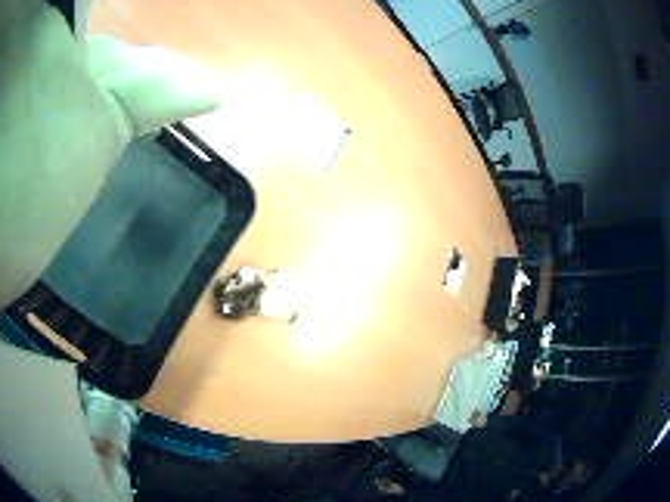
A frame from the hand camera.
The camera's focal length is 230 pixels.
**Question:** what's the real distance pixel [383, 29] to pixel [249, 10]
(A) 84 centimetres
(B) 35 centimetres
(C) 23 centimetres
(D) 54 centimetres
**Answer:** D

**Question:** Seen from the camera, which is farther off, pixel [299, 32] or pixel [383, 29]?
(A) pixel [299, 32]
(B) pixel [383, 29]
**Answer:** B

**Question:** Does pixel [243, 370] sit beyond the 86 centimetres mark from the camera?
(A) No
(B) Yes
**Answer:** A

**Question:** I'd like the distance from the camera to pixel [249, 10].
(A) 84 centimetres
(B) 33 centimetres
(C) 134 centimetres
(D) 53 centimetres
**Answer:** B

